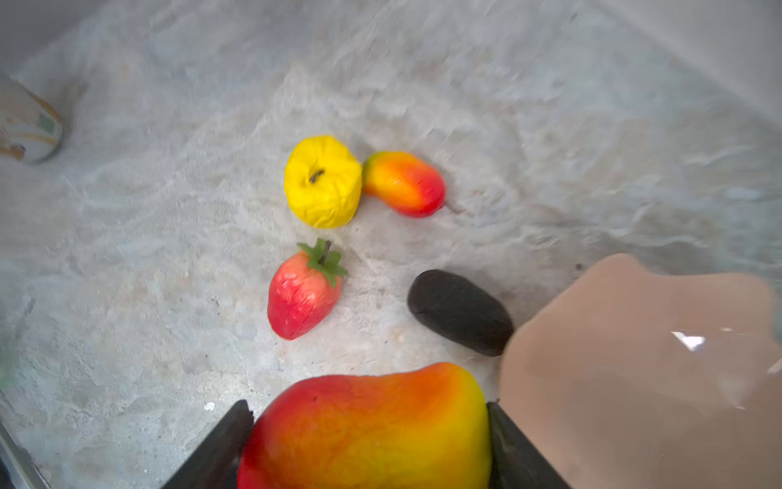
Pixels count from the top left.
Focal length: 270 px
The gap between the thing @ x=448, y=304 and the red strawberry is 6 centimetres.
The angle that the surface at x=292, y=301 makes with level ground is 29 deg.
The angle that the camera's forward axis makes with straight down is 14 deg.
